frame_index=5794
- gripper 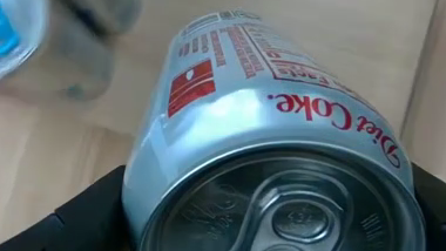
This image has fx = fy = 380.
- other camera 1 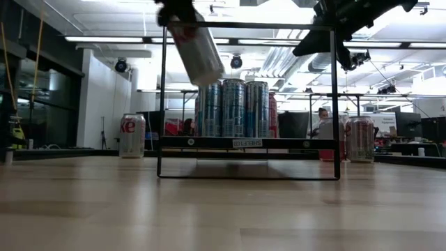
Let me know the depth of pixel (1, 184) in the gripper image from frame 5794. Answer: ~31.6cm
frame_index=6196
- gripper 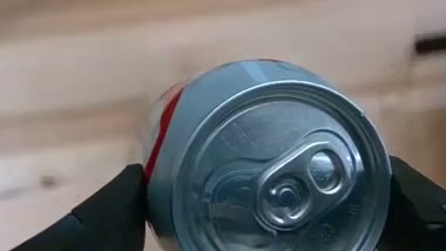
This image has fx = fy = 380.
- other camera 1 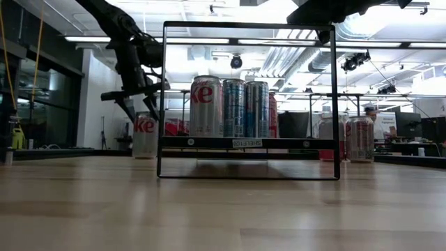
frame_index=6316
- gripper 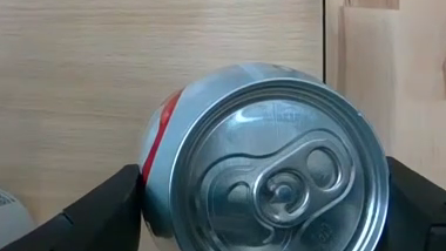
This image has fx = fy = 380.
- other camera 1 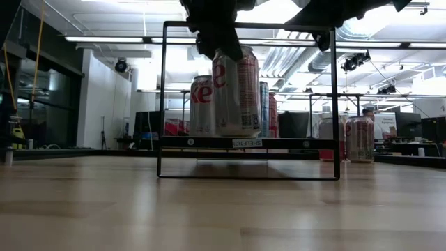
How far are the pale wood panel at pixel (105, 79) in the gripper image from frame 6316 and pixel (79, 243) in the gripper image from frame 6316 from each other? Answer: ~16.2cm
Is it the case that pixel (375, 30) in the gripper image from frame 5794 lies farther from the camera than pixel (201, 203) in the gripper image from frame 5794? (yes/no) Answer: yes
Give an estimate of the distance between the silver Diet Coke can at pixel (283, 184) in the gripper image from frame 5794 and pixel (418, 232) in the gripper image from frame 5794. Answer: ~2.9cm
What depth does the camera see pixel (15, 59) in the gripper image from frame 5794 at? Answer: ~14.8cm
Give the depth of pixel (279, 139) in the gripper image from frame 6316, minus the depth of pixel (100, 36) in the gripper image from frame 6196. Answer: -9.5cm
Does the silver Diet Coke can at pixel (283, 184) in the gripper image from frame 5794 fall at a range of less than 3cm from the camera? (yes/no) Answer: no
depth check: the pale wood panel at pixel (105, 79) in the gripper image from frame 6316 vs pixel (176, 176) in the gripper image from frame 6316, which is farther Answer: the pale wood panel at pixel (105, 79) in the gripper image from frame 6316
